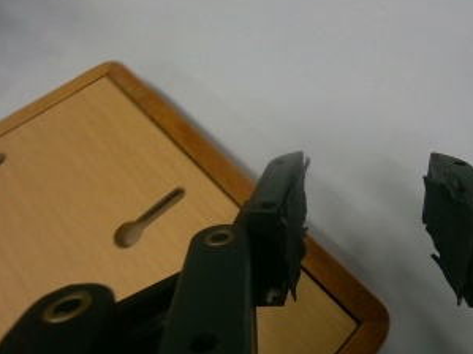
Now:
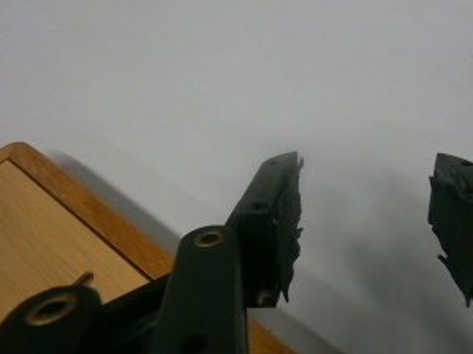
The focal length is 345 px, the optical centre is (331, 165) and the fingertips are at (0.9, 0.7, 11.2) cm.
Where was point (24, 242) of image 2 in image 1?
[122, 152]
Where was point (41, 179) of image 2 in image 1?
[137, 98]
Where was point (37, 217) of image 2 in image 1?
[134, 130]
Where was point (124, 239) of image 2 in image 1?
[212, 164]
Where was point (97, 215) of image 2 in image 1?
[187, 138]
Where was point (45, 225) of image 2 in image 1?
[140, 140]
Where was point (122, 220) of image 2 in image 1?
[211, 146]
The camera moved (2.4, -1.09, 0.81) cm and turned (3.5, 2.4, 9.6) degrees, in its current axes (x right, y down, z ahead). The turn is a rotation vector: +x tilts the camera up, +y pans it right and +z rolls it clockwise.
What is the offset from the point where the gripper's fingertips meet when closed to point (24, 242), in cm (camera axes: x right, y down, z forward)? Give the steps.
Match in image 1: (122, 152)
Lens distortion: small
Without the rotation = (122, 152) rotated by (-3.5, -2.4, -9.6) degrees = (104, 210)
Parallax in x = 104 − 24 = 80 px
Pixels from centre = 104 − 331 = -227 px
Depth = (focal length × move right − pixels from centre × move ahead) ÷ parallax = (345 × 2.4 − (-227) × 0.81) ÷ 80 = (828 − (-183.87)) ÷ 80 = 1011.87 ÷ 80 = 12.6 cm
Right of the camera = (x − centre x) × depth ÷ focal length = (24 − 331) × 12.6 ÷ 345 = -11.2 cm
Down from the camera = (y − centre y) × depth ÷ focal length = (242 − 165) × 12.6 ÷ 345 = 2.8 cm
From the fingertips = (right, down, depth) − fingertips = (-11.2, 2.8, 12.6) − (0.9, 0.7, 11.2) = (-12.1, 2.1, 1.4) cm
Would closing now pinch that exact spot? no
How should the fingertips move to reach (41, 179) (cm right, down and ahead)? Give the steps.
Match in image 1: (137, 98)
Lens distortion: small
Without the rotation = (137, 98) rotated by (-3.5, -2.4, -9.6) degrees = (112, 153)
Parallax in x = 112 − 41 = 71 px
Pixels from centre = 112 − 331 = -219 px
Depth = (focal length × move right − pixels from centre × move ahead) ÷ parallax = (345 × 2.4 − (-219) × 0.81) ÷ 71 = (828 − (-177.39)) ÷ 71 = 1005.39 ÷ 71 = 14.2 cm
Right of the camera ≈ -12.1 cm
Down from the camera ≈ 0.6 cm
From the fingertips = (right, down, depth) − fingertips = (-12.1, 0.6, 14.2) − (0.9, 0.7, 11.2) = (-13.0, -0.1, 3.0) cm
Would closing now pinch that exact spot? no
